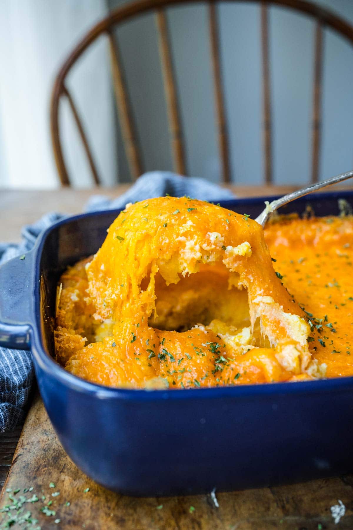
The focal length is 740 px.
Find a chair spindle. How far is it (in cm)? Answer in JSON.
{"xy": [170, 92], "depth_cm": 89.7}
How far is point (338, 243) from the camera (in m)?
0.56
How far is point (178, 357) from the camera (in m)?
0.42
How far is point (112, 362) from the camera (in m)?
0.41
